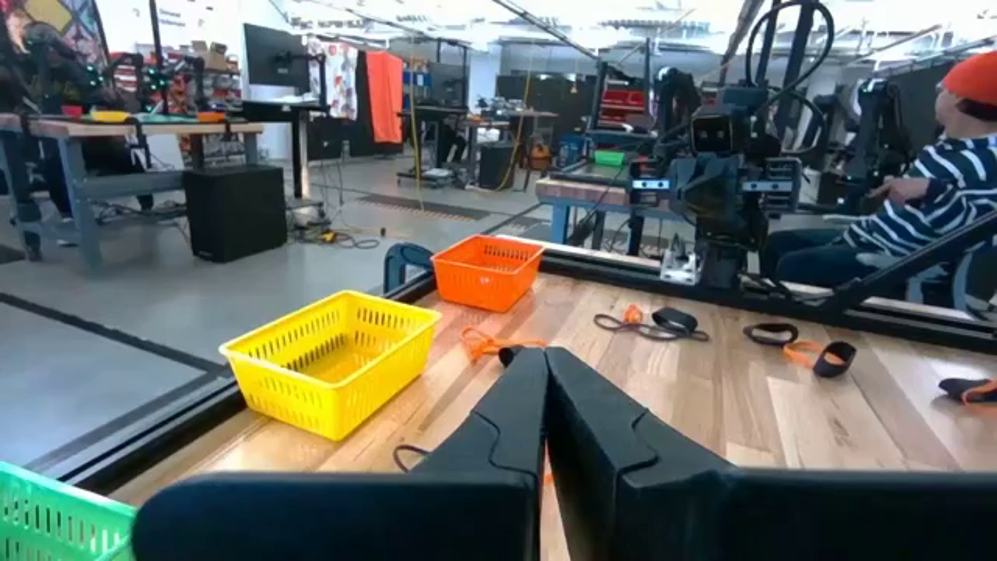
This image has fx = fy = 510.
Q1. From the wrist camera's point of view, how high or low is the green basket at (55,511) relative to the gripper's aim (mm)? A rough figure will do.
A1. 126 mm down

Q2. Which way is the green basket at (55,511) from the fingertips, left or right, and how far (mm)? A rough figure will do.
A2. 221 mm left

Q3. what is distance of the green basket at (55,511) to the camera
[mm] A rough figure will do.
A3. 236 mm

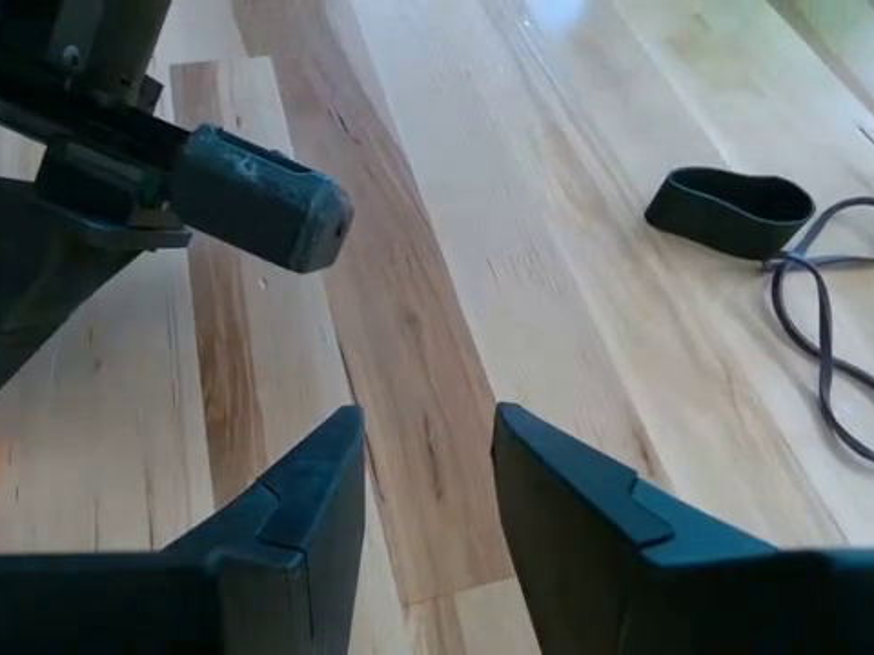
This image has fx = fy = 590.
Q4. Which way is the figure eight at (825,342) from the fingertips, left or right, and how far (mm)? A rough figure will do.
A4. 143 mm right

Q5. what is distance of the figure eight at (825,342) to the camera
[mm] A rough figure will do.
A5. 203 mm

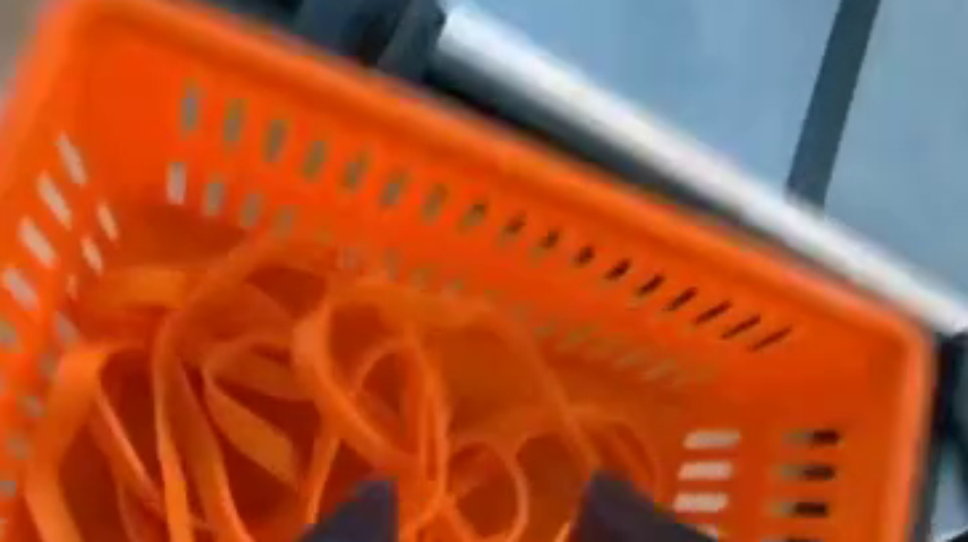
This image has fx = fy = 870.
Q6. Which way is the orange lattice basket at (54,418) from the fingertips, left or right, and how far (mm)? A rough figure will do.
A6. 70 mm left

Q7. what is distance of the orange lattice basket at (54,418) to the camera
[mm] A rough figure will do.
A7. 142 mm

